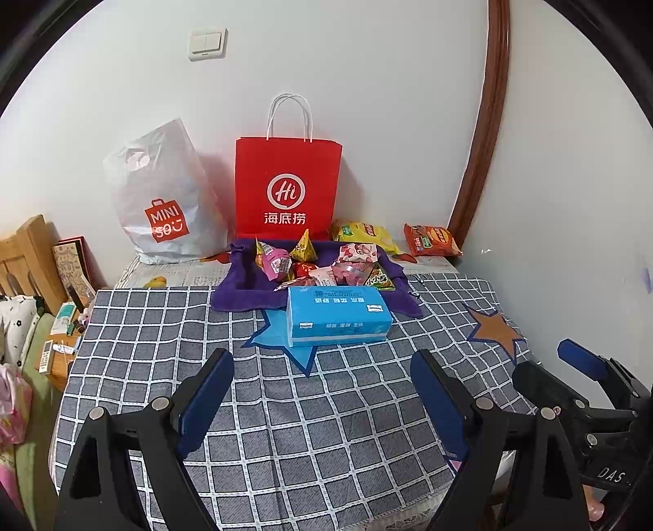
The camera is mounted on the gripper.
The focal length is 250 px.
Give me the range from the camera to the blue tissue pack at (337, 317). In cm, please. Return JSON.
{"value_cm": 36.5}
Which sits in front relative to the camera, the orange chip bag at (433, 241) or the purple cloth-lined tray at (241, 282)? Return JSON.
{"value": "purple cloth-lined tray"}
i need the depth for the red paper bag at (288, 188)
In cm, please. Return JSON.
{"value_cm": 52.7}
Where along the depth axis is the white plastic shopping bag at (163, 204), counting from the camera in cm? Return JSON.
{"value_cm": 43.1}
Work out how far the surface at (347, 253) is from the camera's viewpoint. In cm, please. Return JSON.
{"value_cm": 48.5}
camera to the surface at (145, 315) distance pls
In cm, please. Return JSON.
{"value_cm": 36.9}
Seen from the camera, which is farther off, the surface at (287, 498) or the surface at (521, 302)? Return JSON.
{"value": "surface at (521, 302)"}
